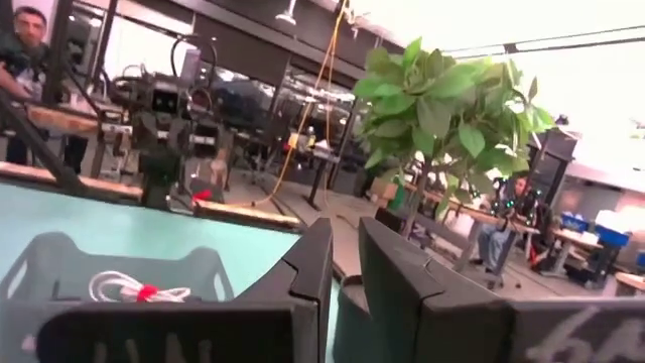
Tell me the distance from the camera to the spot at pixel (541, 166). Report lengths in meters. Format: JSON
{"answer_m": 4.1}
What's the distance to the spot at pixel (276, 63) from the camera position in meters? Format: JSON
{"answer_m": 4.6}
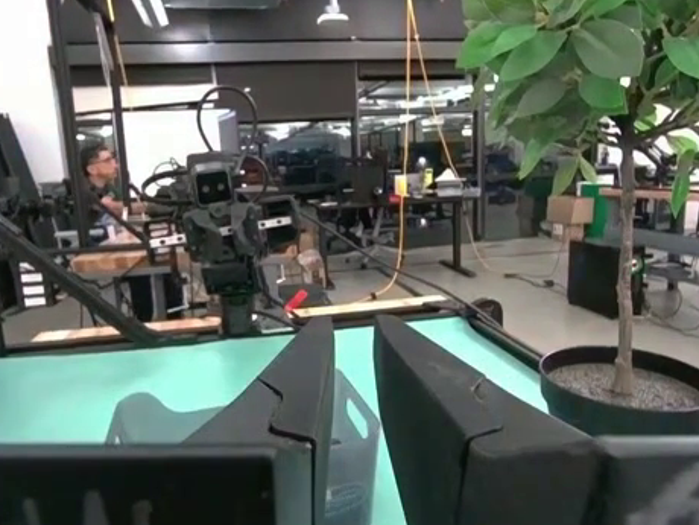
Tell me the distance from the camera to the spot at pixel (528, 235). Report lengths in meters. Format: JSON
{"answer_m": 5.5}
What's the distance to the spot at pixel (485, 46) from the camera position in meters? Format: JSON
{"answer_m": 0.3}
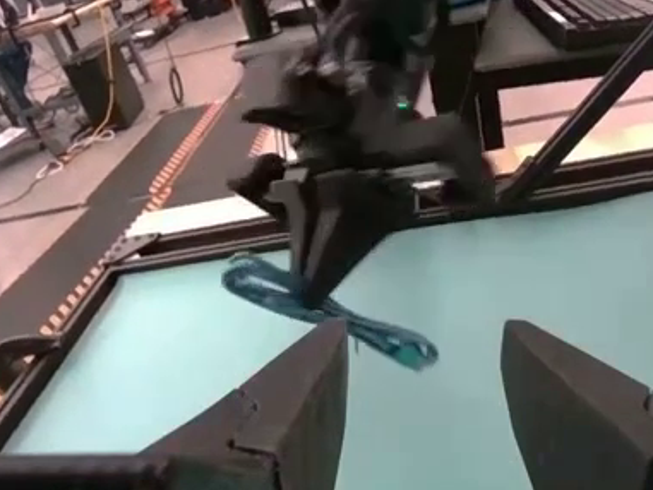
Tell me the distance from the camera to the spot at pixel (95, 131). Report lengths in meters. Format: JSON
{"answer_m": 4.3}
What's the distance to the spot at pixel (443, 155) from the camera position in meters? Format: JSON
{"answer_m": 0.3}
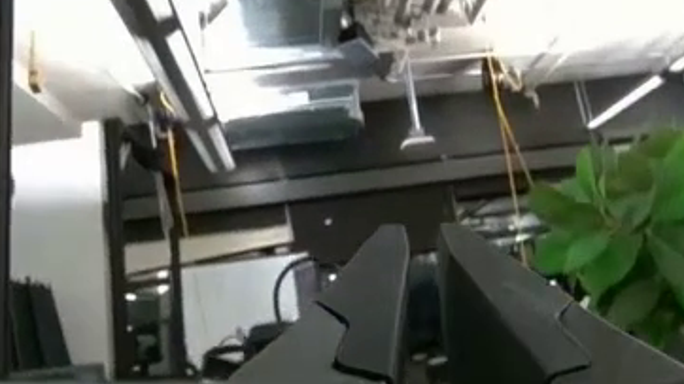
Tell me the distance from the camera to the spot at pixel (528, 167). Report lengths in meters. Format: JSON
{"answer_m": 4.8}
What's the distance to the spot at pixel (246, 152) from the camera position in meters? Format: JSON
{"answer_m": 5.0}
